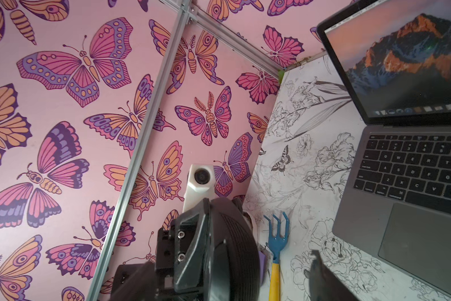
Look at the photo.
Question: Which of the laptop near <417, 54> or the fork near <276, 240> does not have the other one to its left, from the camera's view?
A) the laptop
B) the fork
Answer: B)

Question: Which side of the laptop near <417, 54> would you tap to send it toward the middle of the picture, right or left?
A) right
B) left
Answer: A)

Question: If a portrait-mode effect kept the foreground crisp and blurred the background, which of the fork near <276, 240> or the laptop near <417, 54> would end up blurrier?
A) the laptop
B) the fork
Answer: B)

